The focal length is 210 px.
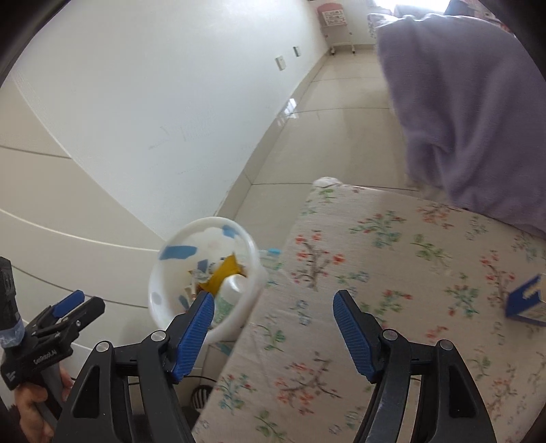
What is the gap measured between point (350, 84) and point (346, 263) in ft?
4.894

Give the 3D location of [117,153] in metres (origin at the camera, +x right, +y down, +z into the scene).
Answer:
(-0.357, -0.197, 0.353)

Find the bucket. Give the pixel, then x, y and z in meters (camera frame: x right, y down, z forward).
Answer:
(163, 306), at (-0.173, 0.105, 0.287)

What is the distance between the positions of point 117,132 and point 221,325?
1.549 ft

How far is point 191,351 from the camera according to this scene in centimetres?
7.5

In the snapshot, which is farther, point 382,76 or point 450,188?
point 382,76

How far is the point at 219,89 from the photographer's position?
1.906 feet

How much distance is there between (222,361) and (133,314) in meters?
0.280

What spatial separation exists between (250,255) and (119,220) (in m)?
0.260

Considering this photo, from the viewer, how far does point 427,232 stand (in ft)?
0.554

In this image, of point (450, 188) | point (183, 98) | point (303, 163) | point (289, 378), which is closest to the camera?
point (289, 378)

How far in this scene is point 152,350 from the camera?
61mm

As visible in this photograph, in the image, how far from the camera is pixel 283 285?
0.652ft

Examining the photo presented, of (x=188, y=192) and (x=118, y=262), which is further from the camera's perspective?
(x=188, y=192)

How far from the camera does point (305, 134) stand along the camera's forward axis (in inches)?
34.96

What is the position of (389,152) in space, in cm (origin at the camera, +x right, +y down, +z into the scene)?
(43.5, -32.9, 66.0)

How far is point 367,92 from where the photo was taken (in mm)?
964

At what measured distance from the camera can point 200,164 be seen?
58.8cm
